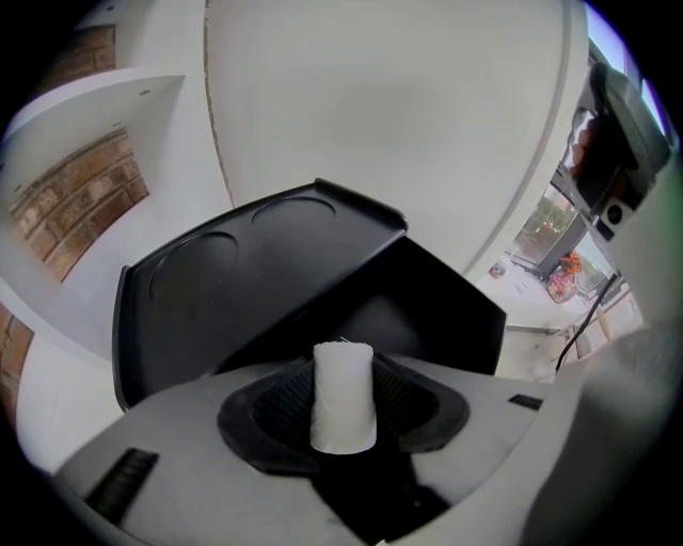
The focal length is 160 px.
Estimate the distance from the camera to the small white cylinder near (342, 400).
~7.5 cm
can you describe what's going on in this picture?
a wide, round fisheye view from a gripper shows something short and white held between its dark jaws. a black plastic tray-like piece sits just beyond it, in front of a plain pale surface. there are curved-looking white shelves with brick behind them on the left, and a bright window area on the right.
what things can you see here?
a white cylinder, black gripper jaws, a black plastic tray-like piece, white shelves, brickwork and a window.
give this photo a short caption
gripper holding a white cylinder near a black tray
